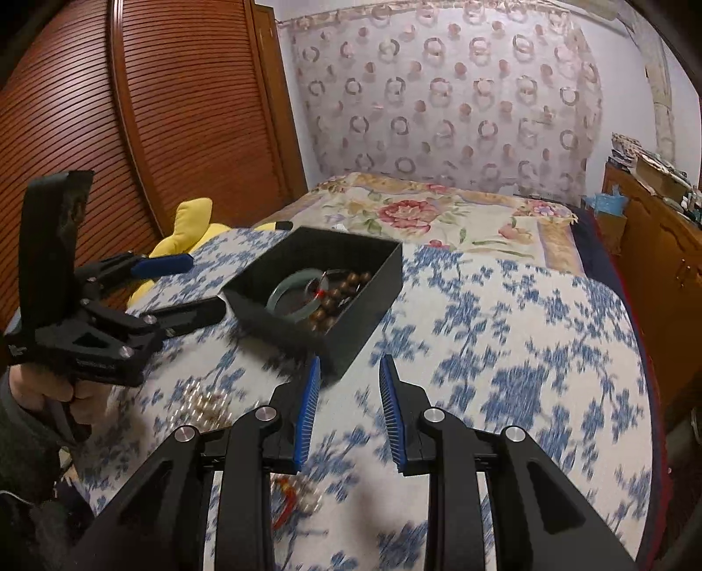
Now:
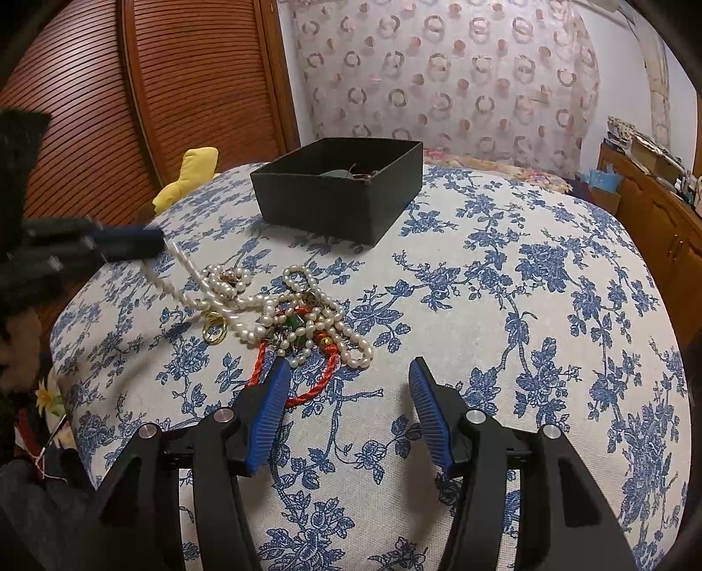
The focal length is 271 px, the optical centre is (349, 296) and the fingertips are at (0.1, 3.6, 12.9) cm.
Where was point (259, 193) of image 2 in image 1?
[231, 307]
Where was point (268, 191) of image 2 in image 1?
[238, 309]
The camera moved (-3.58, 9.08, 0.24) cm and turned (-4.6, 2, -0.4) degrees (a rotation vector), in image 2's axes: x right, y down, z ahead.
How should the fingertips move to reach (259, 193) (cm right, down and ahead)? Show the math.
Match in image 1: (231, 307)
Lens distortion: too large to triangulate
Depth by eye ≈ 23.9 cm
Right of the camera ≈ -8.8 cm
Down from the camera ≈ -10.0 cm
From the fingertips = (right, down, depth) - fingertips = (-8.8, -10.0, 23.9) - (0.1, 3.6, 12.9) = (-8.9, -13.6, 11.0) cm
Between the fingers? no
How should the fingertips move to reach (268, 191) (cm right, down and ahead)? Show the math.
Match in image 1: (238, 309)
Lens distortion: too large to triangulate
Depth by eye ≈ 23.1 cm
Right of the camera ≈ -7.5 cm
Down from the camera ≈ -9.8 cm
From the fingertips = (right, down, depth) - fingertips = (-7.5, -9.8, 23.1) - (0.1, 3.6, 12.9) = (-7.6, -13.4, 10.2) cm
Between the fingers? no
